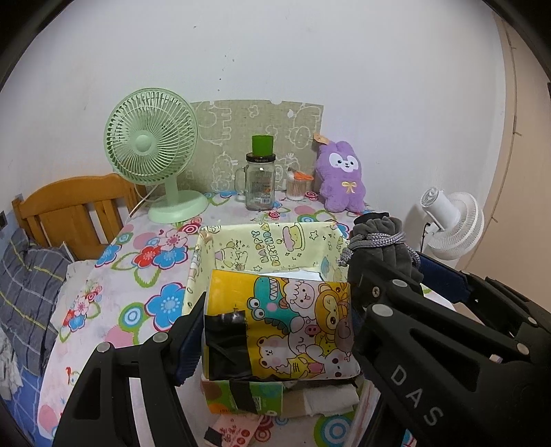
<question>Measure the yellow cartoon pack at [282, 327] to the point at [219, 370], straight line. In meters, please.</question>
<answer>0.035 meters</answer>
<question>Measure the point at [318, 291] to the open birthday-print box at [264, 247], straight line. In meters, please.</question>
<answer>0.208 meters</answer>
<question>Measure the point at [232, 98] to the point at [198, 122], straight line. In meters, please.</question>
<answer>0.118 meters</answer>
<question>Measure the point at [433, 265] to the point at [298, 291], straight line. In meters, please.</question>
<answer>0.091 meters</answer>
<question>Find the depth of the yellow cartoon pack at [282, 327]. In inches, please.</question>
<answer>3.5 inches</answer>
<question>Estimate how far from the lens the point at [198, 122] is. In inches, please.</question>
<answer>20.0 inches</answer>
